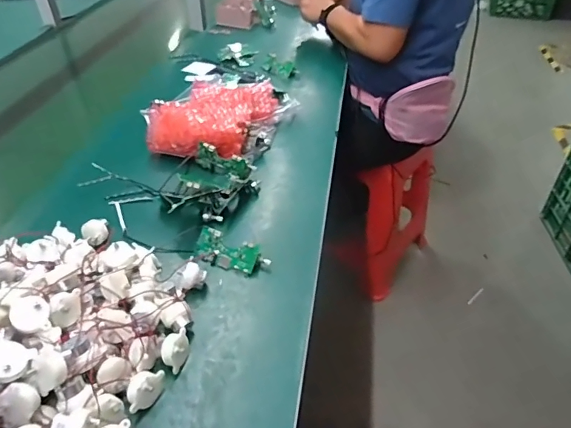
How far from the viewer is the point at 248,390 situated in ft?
1.470

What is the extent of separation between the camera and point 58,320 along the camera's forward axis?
0.419m

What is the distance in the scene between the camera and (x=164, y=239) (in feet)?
1.973

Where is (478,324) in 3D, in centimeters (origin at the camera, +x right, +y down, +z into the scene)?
(55.6, 32.0, 129.4)

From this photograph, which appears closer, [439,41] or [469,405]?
[439,41]

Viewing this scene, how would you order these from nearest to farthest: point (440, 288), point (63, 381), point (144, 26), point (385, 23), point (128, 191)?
point (63, 381), point (128, 191), point (385, 23), point (440, 288), point (144, 26)

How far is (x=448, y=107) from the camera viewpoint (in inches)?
43.68

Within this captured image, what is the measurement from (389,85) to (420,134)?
0.491 feet

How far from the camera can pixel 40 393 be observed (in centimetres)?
38.2

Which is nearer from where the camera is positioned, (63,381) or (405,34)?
(63,381)

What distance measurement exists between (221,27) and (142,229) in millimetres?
809

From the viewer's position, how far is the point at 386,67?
1046 millimetres

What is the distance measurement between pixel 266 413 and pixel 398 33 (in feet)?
2.730

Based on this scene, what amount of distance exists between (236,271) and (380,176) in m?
0.710

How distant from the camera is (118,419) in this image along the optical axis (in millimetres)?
395

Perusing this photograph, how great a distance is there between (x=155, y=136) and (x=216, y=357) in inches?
15.58

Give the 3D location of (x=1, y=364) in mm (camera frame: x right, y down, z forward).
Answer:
(-242, 128, 369)

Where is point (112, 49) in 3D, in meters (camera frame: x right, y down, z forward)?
(-0.674, -0.642, 1.699)

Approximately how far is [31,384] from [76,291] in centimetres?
9.2

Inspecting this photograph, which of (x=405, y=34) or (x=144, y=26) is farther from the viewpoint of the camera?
(x=144, y=26)

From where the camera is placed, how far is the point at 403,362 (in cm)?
134.6

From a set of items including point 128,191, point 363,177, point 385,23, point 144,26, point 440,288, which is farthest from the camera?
point 144,26

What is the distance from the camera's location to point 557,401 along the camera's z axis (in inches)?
45.60
